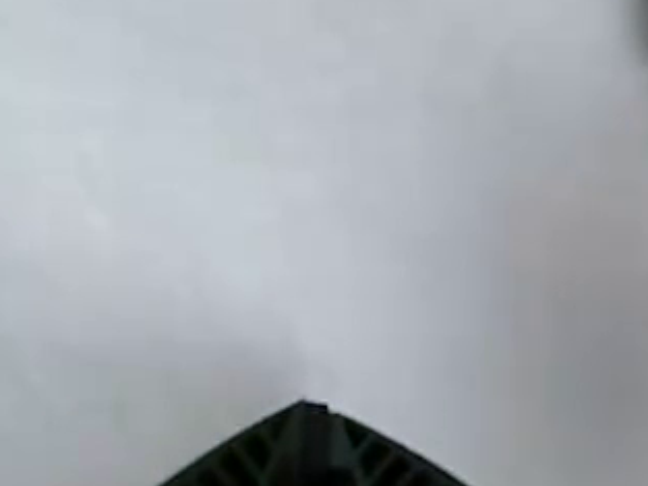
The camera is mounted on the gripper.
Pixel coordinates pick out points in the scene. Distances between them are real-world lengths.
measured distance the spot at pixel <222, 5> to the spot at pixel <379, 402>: 6.1 centimetres.
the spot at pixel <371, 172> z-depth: 13.3 centimetres.
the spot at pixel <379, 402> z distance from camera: 13.6 centimetres.
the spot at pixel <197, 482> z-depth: 11.2 centimetres.
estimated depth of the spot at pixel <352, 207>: 13.4 centimetres.
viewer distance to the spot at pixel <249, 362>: 13.8 centimetres.
